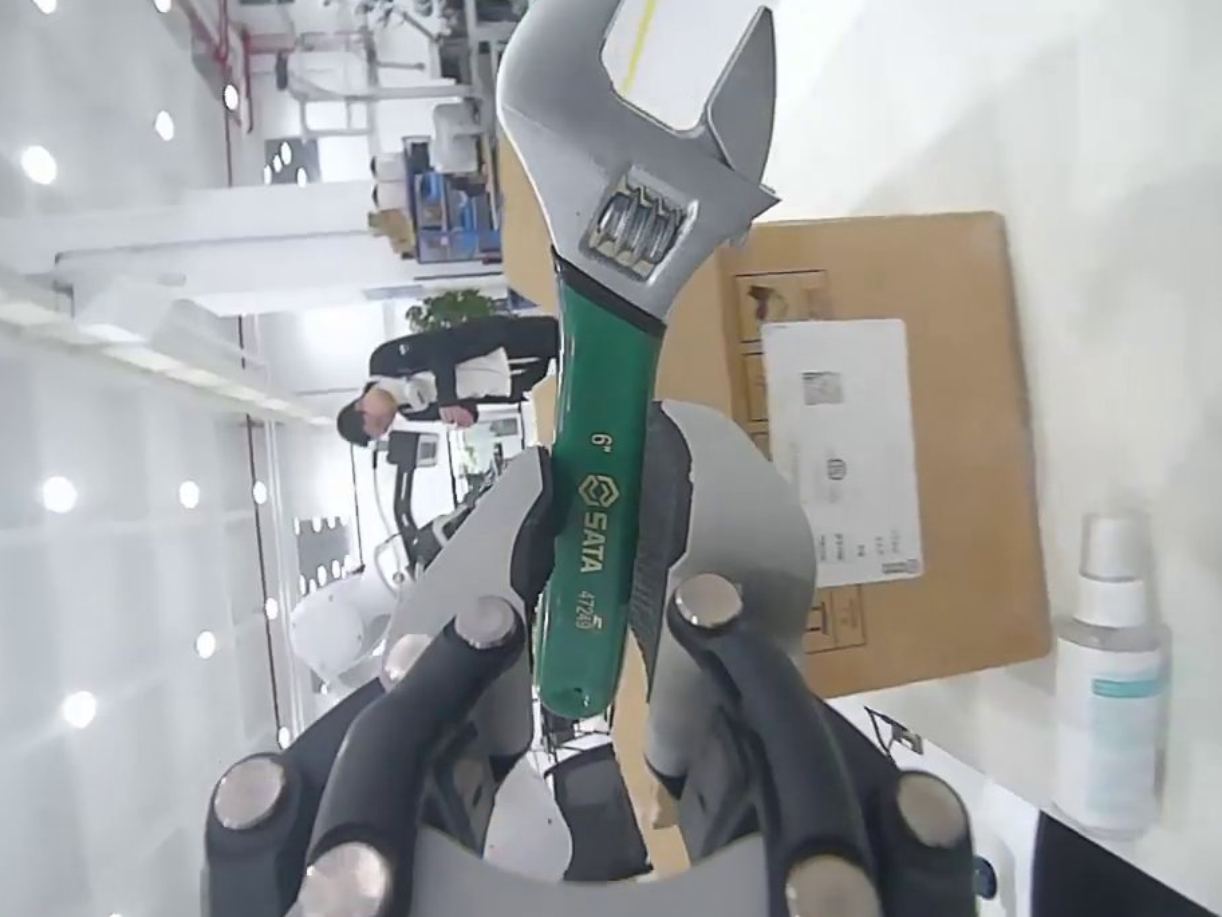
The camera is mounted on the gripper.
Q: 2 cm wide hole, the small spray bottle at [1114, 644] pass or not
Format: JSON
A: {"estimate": false}
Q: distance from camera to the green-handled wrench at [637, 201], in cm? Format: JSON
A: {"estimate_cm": 10.1}
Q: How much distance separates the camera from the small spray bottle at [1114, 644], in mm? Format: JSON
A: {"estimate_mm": 256}
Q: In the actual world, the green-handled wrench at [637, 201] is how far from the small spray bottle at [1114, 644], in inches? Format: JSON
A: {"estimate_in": 11.2}
